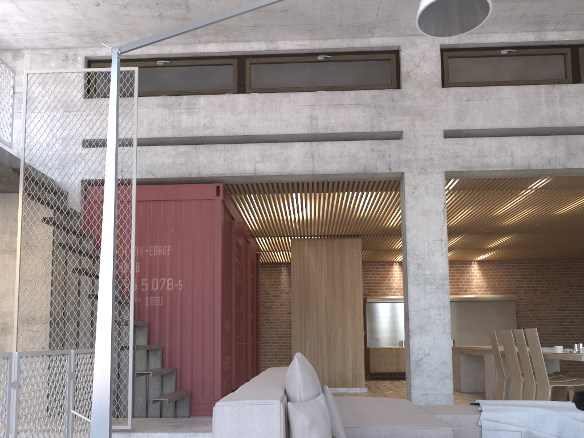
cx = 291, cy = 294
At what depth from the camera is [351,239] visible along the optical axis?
10.5 metres

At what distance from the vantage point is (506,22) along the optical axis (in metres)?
6.45

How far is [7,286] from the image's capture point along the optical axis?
6639 mm

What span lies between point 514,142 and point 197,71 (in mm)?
4371

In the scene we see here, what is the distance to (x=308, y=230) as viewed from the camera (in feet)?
35.2

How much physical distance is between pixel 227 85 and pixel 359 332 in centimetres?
547

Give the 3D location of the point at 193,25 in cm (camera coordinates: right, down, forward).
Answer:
(-57, -154, 287)

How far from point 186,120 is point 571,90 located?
16.7 feet

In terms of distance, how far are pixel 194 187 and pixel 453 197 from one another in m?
3.96

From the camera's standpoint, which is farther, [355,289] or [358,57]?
[355,289]

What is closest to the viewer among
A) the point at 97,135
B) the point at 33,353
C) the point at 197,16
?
the point at 33,353

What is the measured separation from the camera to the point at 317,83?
682cm

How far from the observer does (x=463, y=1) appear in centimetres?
292

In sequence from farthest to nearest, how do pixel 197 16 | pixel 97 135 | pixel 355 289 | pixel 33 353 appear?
pixel 355 289
pixel 97 135
pixel 197 16
pixel 33 353

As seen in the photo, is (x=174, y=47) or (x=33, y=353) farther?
(x=174, y=47)

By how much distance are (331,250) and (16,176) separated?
19.9 feet

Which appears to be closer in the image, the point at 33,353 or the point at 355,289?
the point at 33,353

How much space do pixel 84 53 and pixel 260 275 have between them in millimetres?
8305

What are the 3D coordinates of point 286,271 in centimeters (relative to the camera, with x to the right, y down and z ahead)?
(-17, -65, 1446)

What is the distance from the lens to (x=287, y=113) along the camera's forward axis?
6695mm

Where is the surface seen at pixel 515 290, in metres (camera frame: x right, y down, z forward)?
(6.33, -0.11, 14.15)

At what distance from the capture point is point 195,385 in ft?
21.4

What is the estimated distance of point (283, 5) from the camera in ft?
19.9
